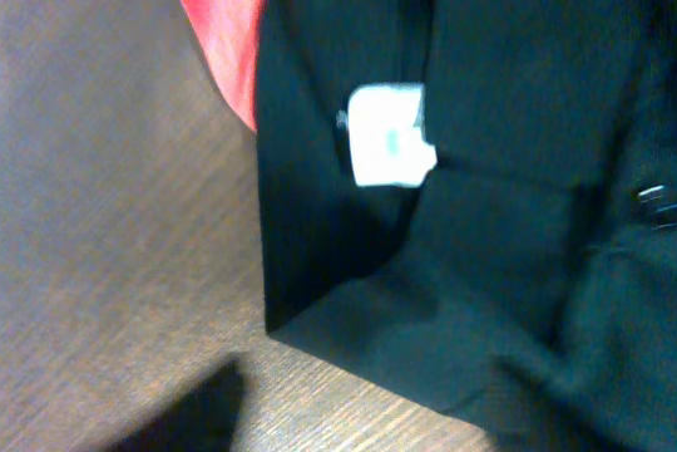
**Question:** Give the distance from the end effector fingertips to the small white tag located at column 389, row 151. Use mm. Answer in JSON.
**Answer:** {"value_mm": 72}

